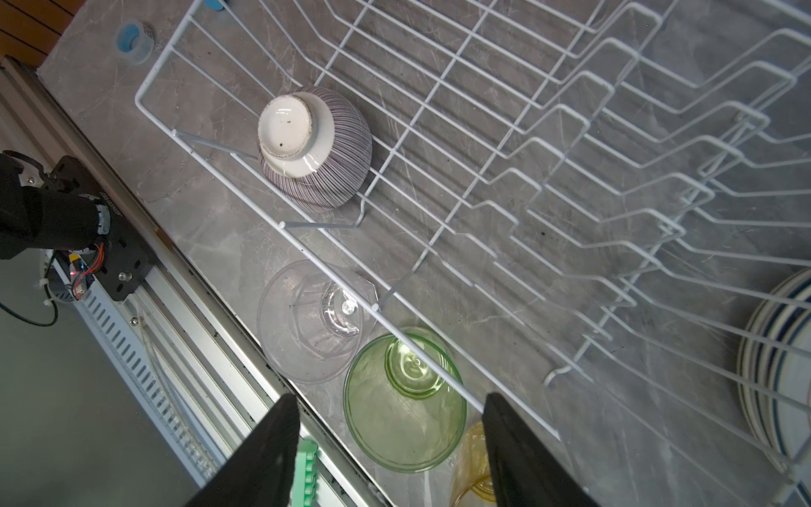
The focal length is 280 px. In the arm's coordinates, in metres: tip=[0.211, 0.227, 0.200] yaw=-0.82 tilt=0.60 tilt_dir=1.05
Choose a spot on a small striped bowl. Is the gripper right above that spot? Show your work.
Small striped bowl: pixel (327, 187)
Where the gripper would land: (431, 321)
Offset right in the picture ~ -0.085 m
Offset up in the picture ~ 0.115 m
Picture right, in the arm's axes = (cos(yaw), sin(yaw)) = (cos(-0.82), sin(-0.82)) = (0.682, -0.731)
Picture up, in the arm's axes = (-sin(yaw), cos(yaw)) = (0.731, 0.682)
Move = offset right * picture right + offset up * picture up = -0.085 * (0.682, -0.731) + 0.115 * (0.731, 0.682) = (0.026, 0.141) m
Goal = tip + move = (0.211, 0.227) + (0.026, 0.141) = (0.237, 0.368) m
Distance to move = sqrt(0.026**2 + 0.141**2) = 0.143 m
Lined up (within 0.02 m)? 0.143 >= 0.02, so no
